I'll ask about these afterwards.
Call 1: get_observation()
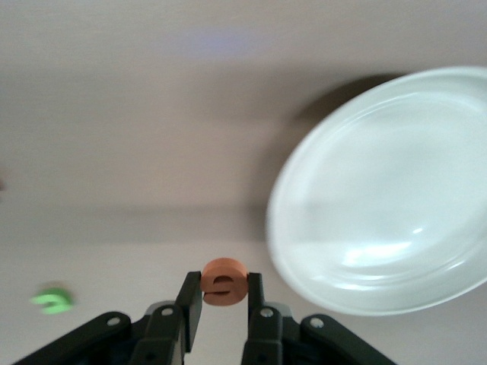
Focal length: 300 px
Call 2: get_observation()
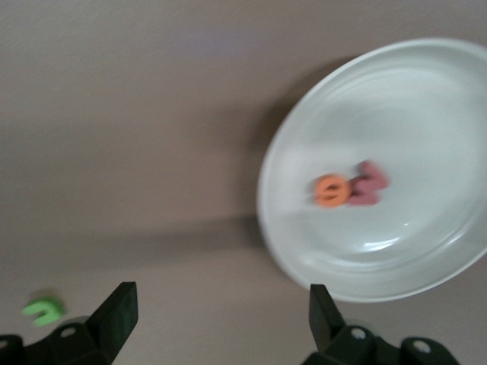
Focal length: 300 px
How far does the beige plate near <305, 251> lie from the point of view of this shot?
23.9 centimetres

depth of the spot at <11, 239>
23.2 centimetres

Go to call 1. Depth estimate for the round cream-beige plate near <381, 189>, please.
21.5 centimetres

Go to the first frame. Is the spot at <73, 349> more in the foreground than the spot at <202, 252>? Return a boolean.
true

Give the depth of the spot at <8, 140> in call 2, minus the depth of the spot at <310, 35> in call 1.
3.1 centimetres

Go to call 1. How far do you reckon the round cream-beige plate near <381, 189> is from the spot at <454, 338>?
21.5 centimetres

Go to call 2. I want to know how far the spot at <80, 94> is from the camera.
19.5 centimetres

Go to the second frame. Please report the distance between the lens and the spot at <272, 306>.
27.3 centimetres

